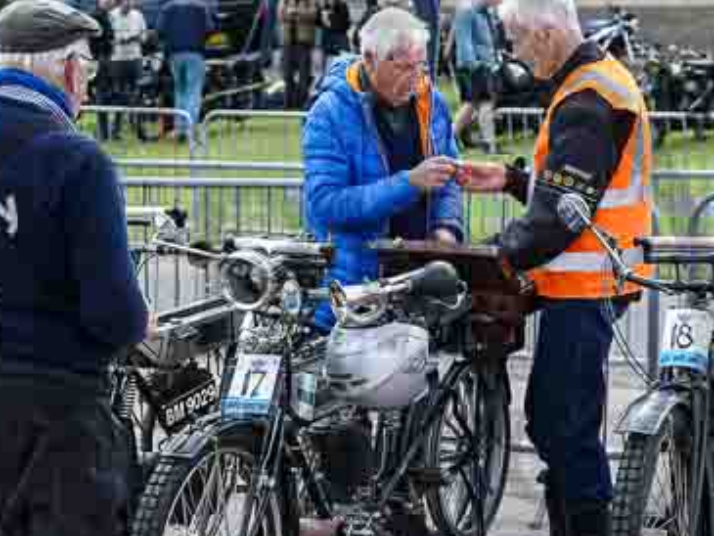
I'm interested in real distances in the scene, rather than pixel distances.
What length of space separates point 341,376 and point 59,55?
1.42 meters

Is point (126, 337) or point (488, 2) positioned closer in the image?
point (126, 337)

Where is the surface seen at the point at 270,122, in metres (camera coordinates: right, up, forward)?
(-0.97, 1.63, 23.17)

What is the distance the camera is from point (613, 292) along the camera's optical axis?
6388 millimetres

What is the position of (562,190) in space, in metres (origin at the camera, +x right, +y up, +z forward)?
(0.60, 0.23, 6.05)

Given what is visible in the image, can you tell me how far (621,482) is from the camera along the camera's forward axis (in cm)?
534

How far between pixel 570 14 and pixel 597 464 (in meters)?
1.42

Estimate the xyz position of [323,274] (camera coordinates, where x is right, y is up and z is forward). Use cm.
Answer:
(-10, -2, 615)

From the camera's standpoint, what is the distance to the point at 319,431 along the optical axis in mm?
5915

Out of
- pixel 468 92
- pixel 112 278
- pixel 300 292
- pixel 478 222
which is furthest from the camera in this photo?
pixel 468 92

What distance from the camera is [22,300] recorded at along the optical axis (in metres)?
4.67

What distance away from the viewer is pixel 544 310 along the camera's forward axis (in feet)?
21.2

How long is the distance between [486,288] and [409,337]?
1.82 ft

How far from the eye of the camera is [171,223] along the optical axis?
684cm

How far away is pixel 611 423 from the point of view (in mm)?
8848

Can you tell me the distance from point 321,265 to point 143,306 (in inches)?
48.5

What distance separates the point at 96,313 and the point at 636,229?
2272mm

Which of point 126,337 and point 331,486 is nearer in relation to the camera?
point 126,337

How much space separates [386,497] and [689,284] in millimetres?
1143

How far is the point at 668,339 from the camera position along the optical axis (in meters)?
5.70

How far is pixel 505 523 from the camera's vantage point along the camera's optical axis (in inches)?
300

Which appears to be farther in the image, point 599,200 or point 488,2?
point 488,2

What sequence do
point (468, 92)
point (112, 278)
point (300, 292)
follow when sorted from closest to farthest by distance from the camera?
point (112, 278) < point (300, 292) < point (468, 92)
